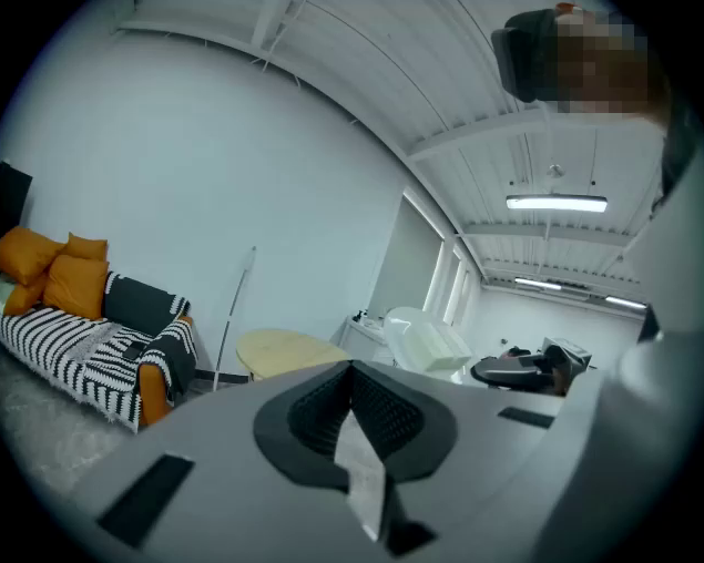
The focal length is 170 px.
### Give a pixel on any table, and its distance along the optical axis in centimeters.
<287, 351>, 72 cm

